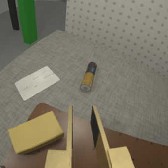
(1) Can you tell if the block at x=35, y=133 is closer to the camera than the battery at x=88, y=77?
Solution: Yes.
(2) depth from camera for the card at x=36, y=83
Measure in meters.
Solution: It's 0.210m away.
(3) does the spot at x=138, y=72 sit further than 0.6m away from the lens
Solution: No.
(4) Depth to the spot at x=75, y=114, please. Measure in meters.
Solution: Looks like 0.186m.
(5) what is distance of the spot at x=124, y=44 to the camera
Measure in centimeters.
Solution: Looks like 38.1cm.
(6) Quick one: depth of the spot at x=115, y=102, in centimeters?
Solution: It's 21.5cm away.
